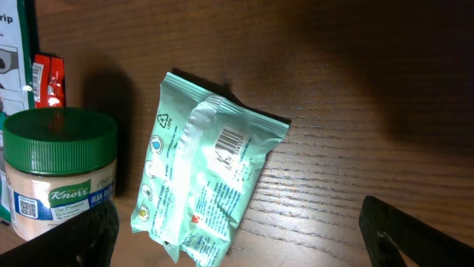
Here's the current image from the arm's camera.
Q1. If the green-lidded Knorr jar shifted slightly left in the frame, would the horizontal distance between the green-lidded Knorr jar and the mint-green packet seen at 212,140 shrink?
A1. no

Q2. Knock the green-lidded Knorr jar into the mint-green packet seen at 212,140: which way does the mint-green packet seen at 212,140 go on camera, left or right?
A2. right

